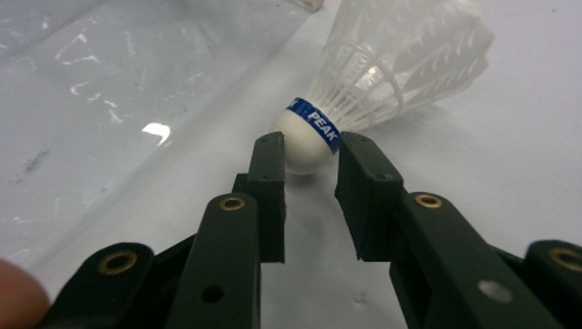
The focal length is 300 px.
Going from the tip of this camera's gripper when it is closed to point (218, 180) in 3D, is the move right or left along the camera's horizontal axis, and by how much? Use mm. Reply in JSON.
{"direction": "left", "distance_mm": 38}

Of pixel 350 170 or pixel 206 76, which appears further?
pixel 206 76

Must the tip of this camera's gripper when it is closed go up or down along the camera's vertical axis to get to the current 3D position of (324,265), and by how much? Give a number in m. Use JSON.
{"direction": "down", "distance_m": 0.029}

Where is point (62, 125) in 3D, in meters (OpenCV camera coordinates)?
(-0.103, -0.018, 0.134)

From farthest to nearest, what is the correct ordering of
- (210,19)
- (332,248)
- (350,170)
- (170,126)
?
1. (210,19)
2. (170,126)
3. (332,248)
4. (350,170)

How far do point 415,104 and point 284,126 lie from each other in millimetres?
48

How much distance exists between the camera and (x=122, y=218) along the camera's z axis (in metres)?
0.11

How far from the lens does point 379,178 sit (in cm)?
7.2

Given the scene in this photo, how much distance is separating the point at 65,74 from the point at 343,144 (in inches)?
5.79

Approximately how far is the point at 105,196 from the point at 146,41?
0.09 m

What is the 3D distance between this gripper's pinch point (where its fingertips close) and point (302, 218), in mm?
15

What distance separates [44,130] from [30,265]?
0.199 feet

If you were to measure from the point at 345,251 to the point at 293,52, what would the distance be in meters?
0.10

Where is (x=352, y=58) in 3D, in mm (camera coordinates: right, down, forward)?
(21, -36, 100)

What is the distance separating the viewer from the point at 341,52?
10.1 cm

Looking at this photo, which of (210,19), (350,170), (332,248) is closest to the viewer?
(350,170)

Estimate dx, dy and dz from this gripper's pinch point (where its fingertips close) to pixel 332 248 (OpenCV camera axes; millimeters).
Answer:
(6, 24, -5)

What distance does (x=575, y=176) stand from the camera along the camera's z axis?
121mm

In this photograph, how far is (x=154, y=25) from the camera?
16.6cm

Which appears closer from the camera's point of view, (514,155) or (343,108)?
(343,108)

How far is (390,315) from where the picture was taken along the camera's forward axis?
97 mm

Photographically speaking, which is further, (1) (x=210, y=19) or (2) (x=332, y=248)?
(1) (x=210, y=19)

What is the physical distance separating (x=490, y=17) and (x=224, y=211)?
0.19 meters

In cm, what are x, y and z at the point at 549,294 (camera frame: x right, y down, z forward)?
(4.7, 2.3, 5.3)

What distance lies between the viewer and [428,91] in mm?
105

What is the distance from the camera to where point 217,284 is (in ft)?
0.16

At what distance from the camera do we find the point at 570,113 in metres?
0.14
